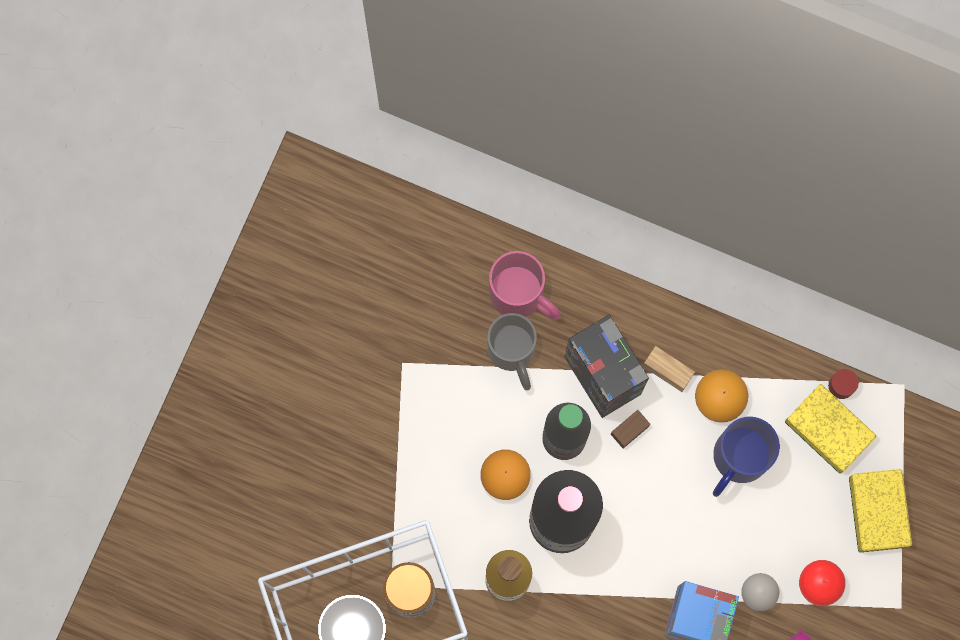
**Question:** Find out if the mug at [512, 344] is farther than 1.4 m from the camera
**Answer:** Yes

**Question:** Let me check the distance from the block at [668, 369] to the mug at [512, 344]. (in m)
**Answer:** About 0.2 m, straight-line.

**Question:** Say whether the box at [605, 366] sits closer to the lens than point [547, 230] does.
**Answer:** Yes

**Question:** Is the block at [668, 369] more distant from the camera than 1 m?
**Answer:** Yes

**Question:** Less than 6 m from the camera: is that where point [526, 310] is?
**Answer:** Yes

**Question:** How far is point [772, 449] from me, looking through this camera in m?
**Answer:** Roughly 3.2 m from the viewpoint.

